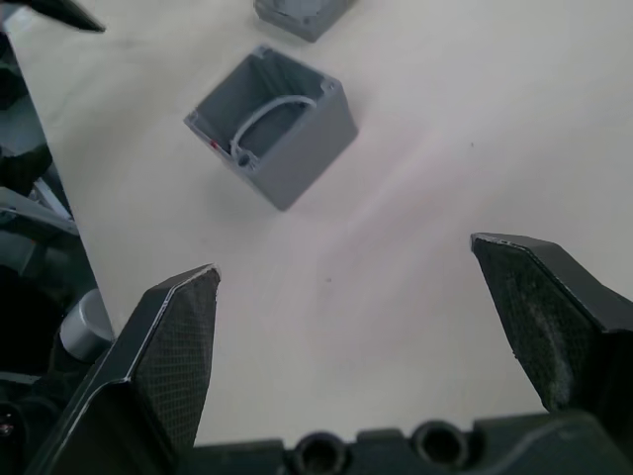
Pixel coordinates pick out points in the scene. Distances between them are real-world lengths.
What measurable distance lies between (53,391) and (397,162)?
16.05 inches

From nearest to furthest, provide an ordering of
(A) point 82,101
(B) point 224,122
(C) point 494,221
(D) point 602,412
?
(D) point 602,412
(C) point 494,221
(B) point 224,122
(A) point 82,101

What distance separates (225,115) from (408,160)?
0.385 ft

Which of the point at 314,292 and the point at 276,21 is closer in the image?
the point at 314,292

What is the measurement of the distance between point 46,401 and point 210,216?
297 mm

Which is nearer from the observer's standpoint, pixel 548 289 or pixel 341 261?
pixel 548 289

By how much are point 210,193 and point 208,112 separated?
0.05 meters

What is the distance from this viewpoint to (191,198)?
0.798 feet

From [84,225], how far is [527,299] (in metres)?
0.28

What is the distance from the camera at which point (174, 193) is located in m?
0.25

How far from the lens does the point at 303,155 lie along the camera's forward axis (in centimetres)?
20.9

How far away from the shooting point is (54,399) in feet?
1.25

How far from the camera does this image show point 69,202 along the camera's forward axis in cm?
28.5

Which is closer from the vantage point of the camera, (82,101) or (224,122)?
(224,122)

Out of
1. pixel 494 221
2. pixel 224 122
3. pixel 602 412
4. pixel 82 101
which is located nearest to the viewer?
pixel 602 412

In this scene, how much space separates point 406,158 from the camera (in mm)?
210

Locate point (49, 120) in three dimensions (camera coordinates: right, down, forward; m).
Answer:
(-0.236, -0.103, 0.344)

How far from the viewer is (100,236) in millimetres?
257

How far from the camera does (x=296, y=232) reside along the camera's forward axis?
210 millimetres

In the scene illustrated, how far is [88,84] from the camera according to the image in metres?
0.35

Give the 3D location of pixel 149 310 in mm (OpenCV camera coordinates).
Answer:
(-31, 14, 74)

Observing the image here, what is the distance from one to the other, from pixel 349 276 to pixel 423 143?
0.278ft

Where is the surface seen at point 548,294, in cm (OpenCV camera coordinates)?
(4.3, 1.1, 7.1)
